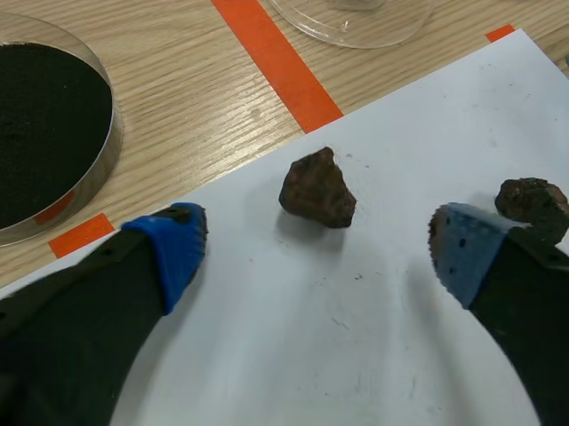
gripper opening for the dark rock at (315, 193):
21 millimetres
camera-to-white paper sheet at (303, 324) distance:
118 millimetres
